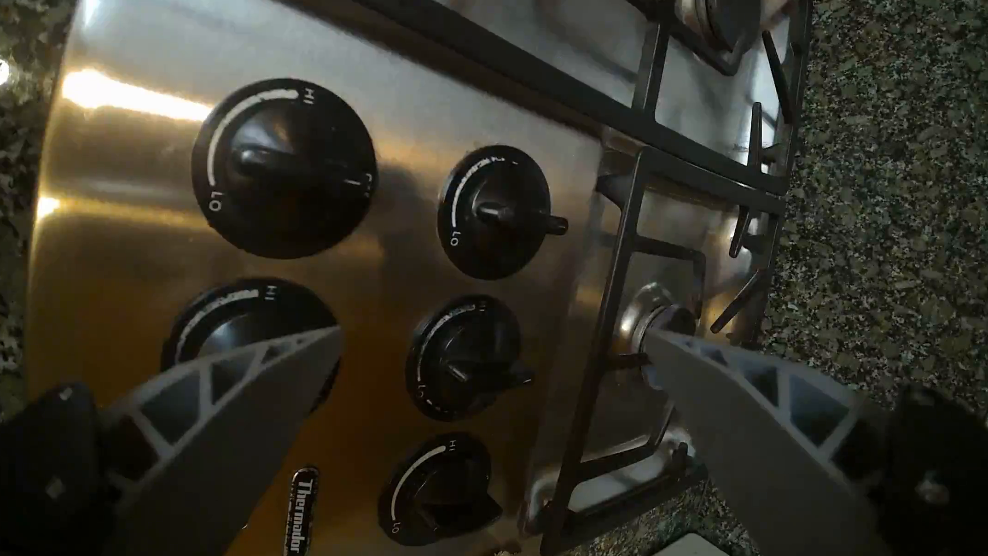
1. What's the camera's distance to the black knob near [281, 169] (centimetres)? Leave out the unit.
14.2
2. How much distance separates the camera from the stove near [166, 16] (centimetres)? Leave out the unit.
13.6
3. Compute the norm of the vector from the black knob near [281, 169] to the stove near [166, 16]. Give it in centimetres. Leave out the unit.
6.8
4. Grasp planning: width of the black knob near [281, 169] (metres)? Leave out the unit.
0.067
